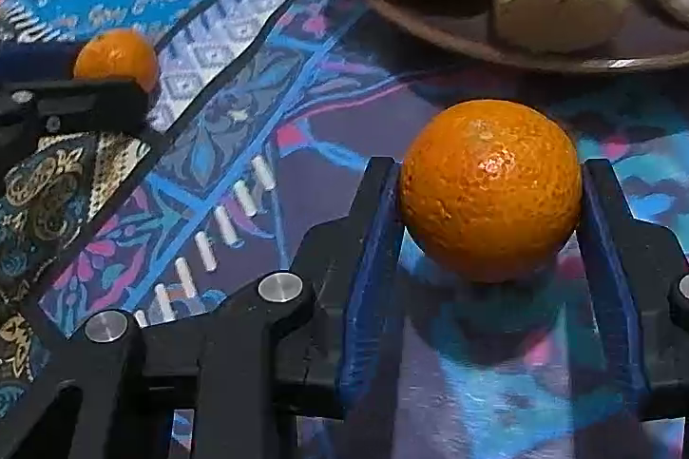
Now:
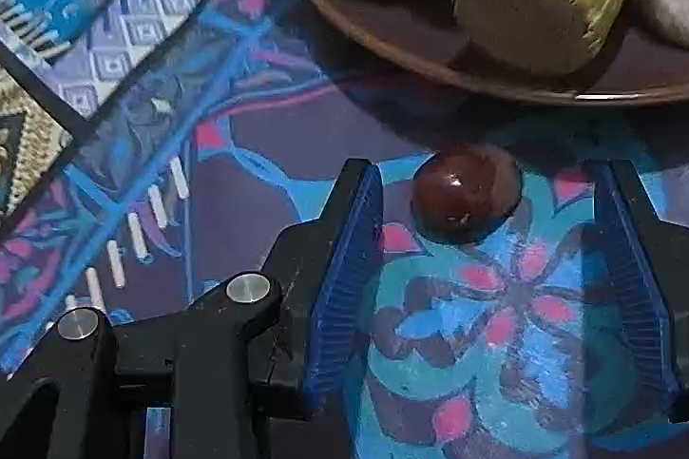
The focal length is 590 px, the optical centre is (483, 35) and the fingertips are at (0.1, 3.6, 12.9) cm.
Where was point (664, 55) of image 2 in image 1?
[684, 35]
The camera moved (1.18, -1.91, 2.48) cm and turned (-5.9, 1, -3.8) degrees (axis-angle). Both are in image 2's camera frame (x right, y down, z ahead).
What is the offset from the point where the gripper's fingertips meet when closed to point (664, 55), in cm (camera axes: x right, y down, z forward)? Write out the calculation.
Match in image 1: (684, 35)
Lens distortion: small
Corrected for the turn = (684, 35) rotated by (5.9, -1, 3.8) degrees = (675, -13)
Disparity in y = -13 - 55 = -68 px
Pixels from centre = -13 - 35 = -48 px
Depth = (focal length * move down - pixels from centre * move ahead) / disparity = (590 * (-1.91) - (-48) * 2.48) / (-68) = (-1126.9 - (-119.04)) / (-68) = -1007.86 / (-68) = 14.8 cm
Right of the camera = (x - centre x) * depth / focal length = (664 - 483) * 14.8 / 590 = 4.5 cm
Down from the camera = (y - centre y) * depth / focal length = (55 - 35) * 14.8 / 590 = 0.5 cm
Offset = (right, down, depth) - fingertips = (4.5, 0.5, 14.8) - (0.1, 3.6, 12.9) = (4.4, -3.1, 1.9) cm
If I closed now, would that point be between the fingertips? no
